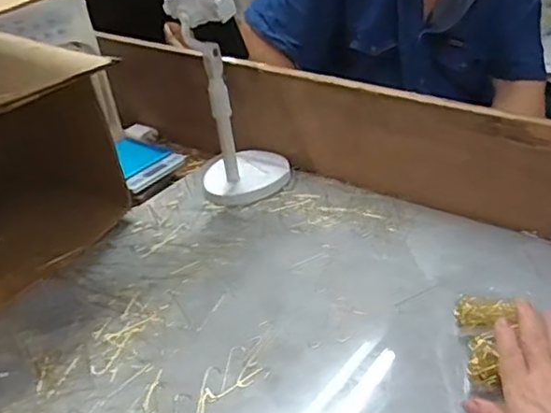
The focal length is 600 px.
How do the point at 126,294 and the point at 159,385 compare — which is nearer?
the point at 159,385

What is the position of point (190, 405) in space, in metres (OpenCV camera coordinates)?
(-0.076, 0.180, 0.549)

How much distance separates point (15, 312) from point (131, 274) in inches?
4.96

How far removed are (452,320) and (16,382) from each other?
0.43 metres

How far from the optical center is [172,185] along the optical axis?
90.7 centimetres

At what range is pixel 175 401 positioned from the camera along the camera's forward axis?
55.6 centimetres

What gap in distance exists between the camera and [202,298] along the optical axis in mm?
681

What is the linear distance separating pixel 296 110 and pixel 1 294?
0.43 meters

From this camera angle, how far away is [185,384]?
0.57 metres

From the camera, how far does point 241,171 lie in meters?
0.88

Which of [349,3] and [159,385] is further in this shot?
[349,3]

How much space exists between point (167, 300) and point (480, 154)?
0.39 m

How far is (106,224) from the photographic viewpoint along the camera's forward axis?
2.767 feet

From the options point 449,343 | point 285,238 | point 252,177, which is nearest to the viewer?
point 449,343

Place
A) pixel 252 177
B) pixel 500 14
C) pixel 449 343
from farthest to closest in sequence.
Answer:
pixel 500 14
pixel 252 177
pixel 449 343

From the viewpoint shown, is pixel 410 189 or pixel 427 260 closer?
pixel 427 260

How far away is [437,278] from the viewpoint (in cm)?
65.2

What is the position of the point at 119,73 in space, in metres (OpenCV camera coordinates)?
(-0.261, -0.224, 1.074)

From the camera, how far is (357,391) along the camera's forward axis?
1.766ft

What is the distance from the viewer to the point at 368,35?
4.135 feet

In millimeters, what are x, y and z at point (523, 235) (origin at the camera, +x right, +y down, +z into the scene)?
(297, 35, 696)

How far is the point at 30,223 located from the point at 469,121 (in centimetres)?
59.3

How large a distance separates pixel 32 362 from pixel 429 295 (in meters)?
0.41
